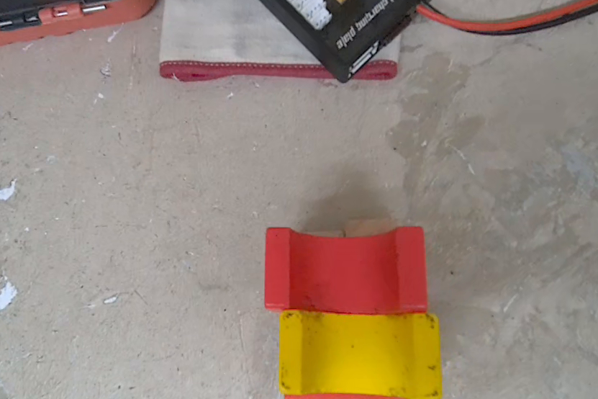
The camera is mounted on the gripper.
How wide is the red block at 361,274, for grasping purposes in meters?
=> ~0.028 meters
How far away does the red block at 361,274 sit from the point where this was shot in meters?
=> ~0.195 meters
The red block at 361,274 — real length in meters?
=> ~0.059 meters
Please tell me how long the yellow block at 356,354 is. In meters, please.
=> ~0.057 meters
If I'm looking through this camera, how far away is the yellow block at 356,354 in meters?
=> ~0.188 meters
